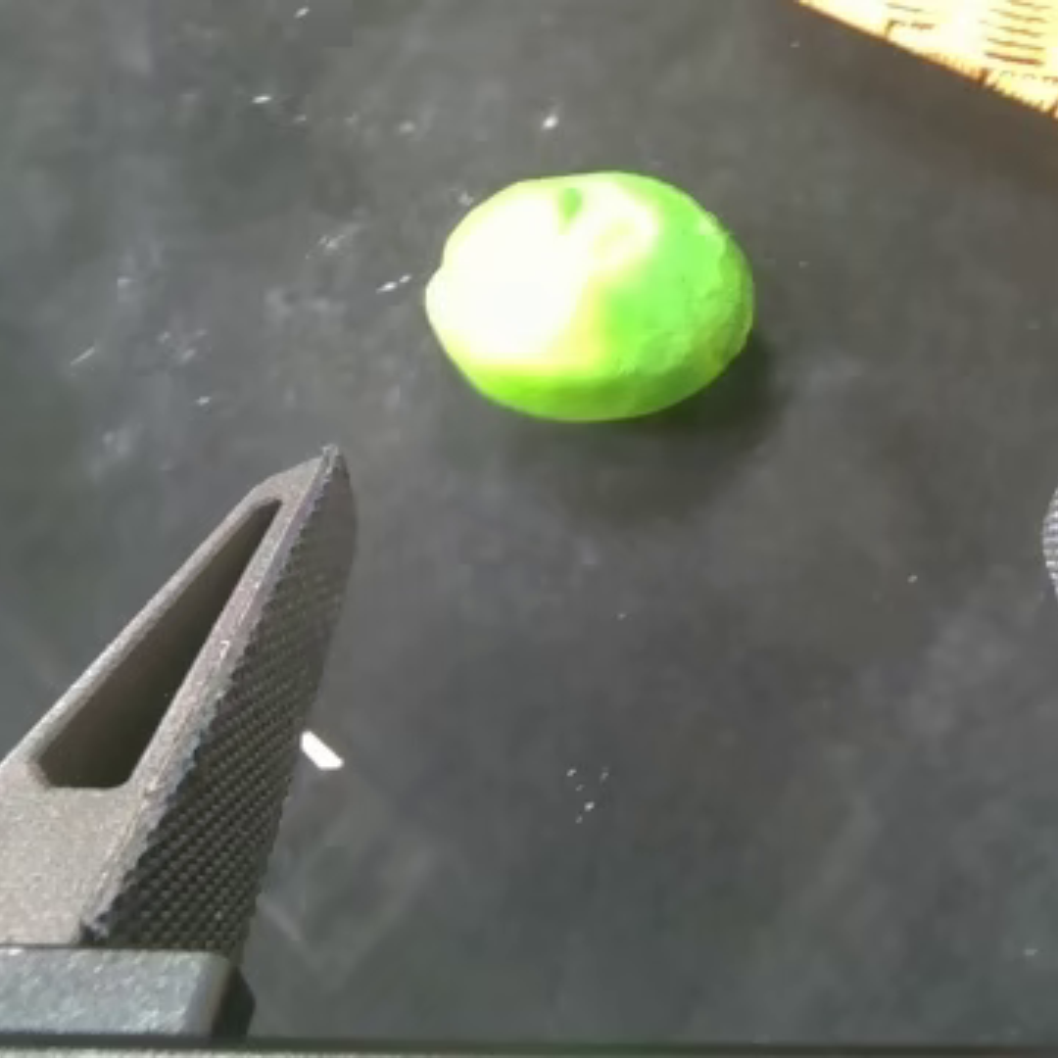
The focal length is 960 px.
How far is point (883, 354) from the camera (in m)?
0.265
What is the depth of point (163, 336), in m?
0.333
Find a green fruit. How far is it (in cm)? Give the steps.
Pixel: (592, 283)
Opposite edges: (427, 296), (750, 296)
Apparent span = 750 − 427 = 323 px
Actual span ≈ 8.5 cm
Depth = focal length × actual span ÷ apparent span = 960 × 8.5 ÷ 323 = 25.3 cm
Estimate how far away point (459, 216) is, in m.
0.312
